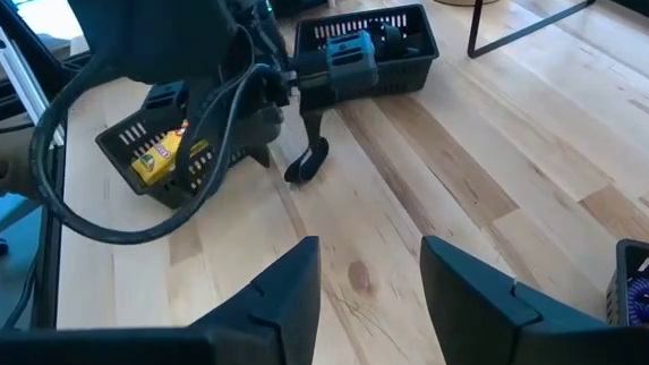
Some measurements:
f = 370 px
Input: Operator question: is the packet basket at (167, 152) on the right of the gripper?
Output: No.
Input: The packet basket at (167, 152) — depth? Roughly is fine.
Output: Approximately 36 centimeters.
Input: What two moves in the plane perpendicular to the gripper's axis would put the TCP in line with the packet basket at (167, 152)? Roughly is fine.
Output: Left: 18 centimeters and down: 4 centimeters.
